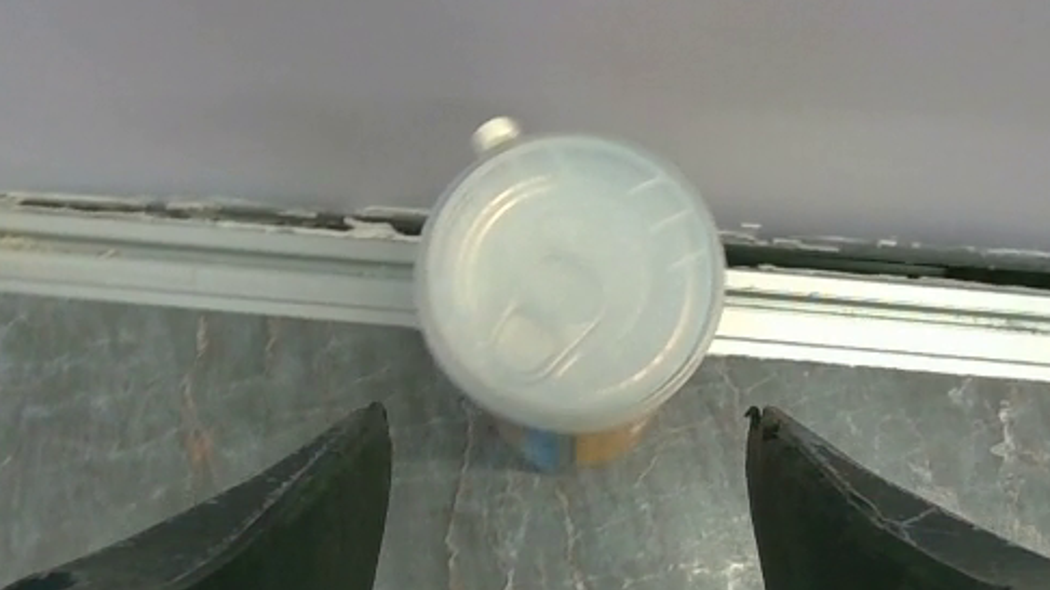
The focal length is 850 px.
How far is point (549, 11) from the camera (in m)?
0.244
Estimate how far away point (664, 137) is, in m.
0.301
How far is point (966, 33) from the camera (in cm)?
23.9
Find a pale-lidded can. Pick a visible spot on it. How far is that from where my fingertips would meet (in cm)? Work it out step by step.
Where the fingertips would meet: pixel (566, 437), depth ≈ 14.9 cm
Pale-lidded can: pixel (571, 299), depth ≈ 17.7 cm
Ahead = object depth - fingertip depth = 17.7 - 14.9 = 2.8 cm
Right of the fingertips ≈ 0.1 cm
Down from the fingertips ≈ -2.6 cm
Distance = sqrt(ahead^2 + right^2 + down^2) = sqrt(2.8^2 + 0.1^2 + (-2.6)^2) = 3.8 cm
